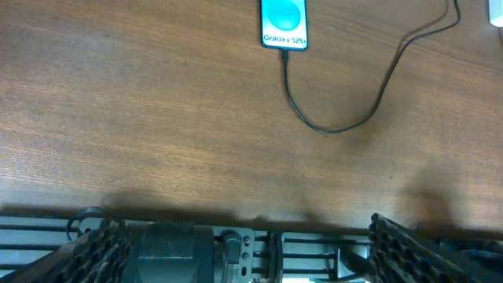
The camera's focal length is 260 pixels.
Question: right of the claw: the phone @ (284, 14)? (Y/N)
Answer: Y.

Question: To aim the TCP right at the phone @ (284, 14), is that up or down in the image?
Answer: up

Question: How far ahead, along the approach direction, is the phone @ (284, 14) from the gripper fingers (centimeters)?
Answer: 37.2

